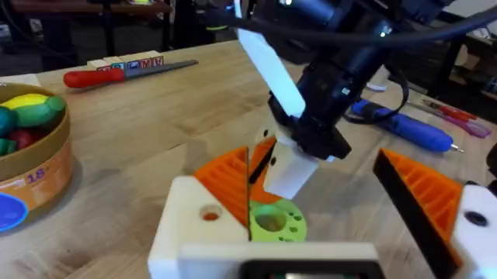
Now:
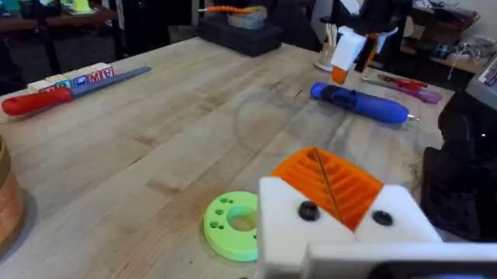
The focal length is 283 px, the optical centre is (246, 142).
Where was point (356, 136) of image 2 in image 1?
hidden
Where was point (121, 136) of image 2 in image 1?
[164, 122]
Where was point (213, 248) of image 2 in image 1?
hidden
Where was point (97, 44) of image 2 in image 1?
[146, 35]
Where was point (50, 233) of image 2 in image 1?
[91, 199]
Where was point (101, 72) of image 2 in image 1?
[152, 59]
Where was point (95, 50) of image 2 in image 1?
[144, 40]
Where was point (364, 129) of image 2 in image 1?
[403, 151]
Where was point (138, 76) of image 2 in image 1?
[185, 68]
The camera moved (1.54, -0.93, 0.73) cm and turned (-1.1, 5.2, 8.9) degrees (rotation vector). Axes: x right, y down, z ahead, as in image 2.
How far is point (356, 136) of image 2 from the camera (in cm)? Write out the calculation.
Same point in image 1: hidden, so can't triangulate
Depth by eye ≈ 54.9 cm
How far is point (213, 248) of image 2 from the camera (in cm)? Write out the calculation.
Same point in image 1: hidden, so can't triangulate
Depth by eye ≈ 31.1 cm
